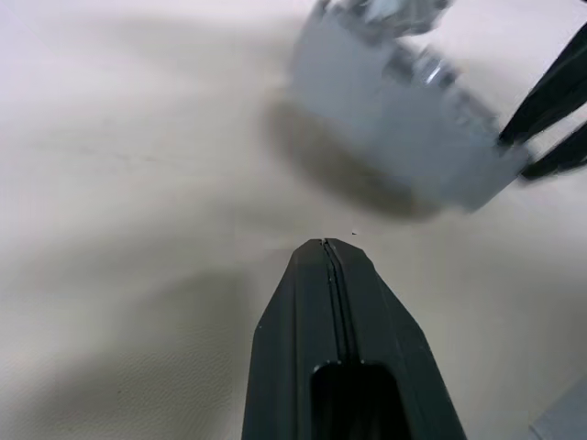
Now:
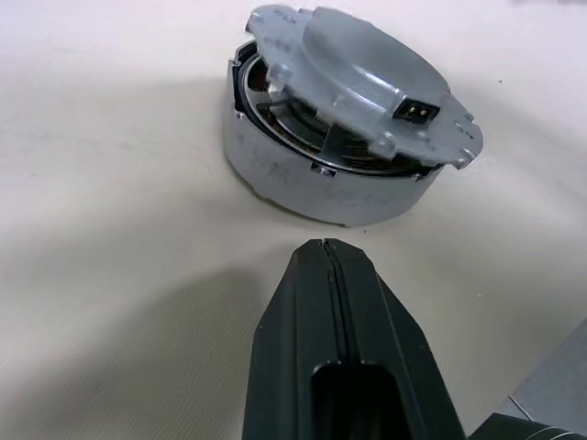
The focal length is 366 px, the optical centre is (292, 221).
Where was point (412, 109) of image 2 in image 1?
moved
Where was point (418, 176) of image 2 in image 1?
moved
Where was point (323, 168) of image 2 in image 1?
moved
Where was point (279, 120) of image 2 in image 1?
moved
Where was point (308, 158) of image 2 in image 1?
moved
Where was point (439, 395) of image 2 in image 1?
on the gripper
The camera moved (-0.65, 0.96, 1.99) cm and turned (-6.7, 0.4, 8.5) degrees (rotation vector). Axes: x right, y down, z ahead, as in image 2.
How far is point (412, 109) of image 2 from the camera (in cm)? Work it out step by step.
Match in image 1: it moved, so can't triangulate
Depth by eye ≈ 9.5 cm
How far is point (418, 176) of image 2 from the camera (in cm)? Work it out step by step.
Match in image 1: it moved, so can't triangulate
Depth by eye ≈ 10.7 cm
